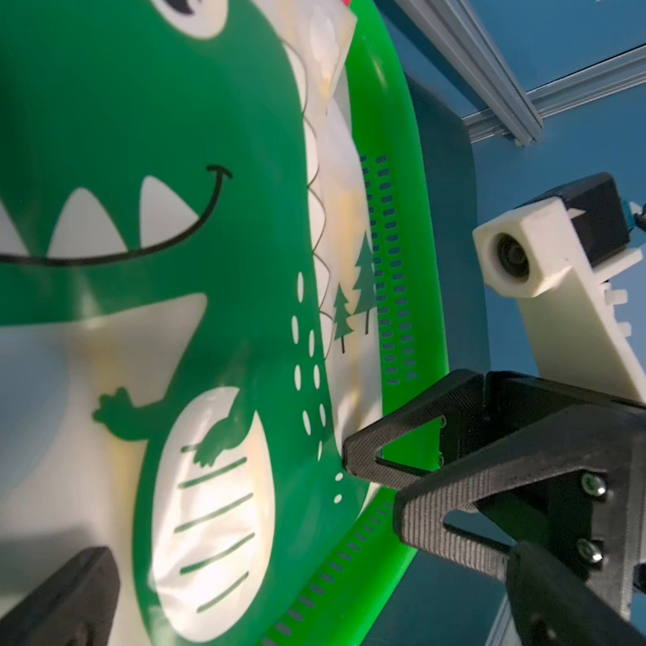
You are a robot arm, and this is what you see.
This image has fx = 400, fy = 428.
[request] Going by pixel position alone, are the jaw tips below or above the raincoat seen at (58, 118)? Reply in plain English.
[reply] The jaw tips appear below the raincoat seen at (58, 118) in the frame.
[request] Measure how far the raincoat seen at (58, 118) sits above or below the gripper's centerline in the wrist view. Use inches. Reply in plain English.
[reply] Seen from the wrist camera, the raincoat seen at (58, 118) sits off the gripper axis vertically, at 3 inches up.
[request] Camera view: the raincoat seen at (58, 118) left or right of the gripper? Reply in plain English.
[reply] To bring the tool in line with the raincoat seen at (58, 118), nudge it left.
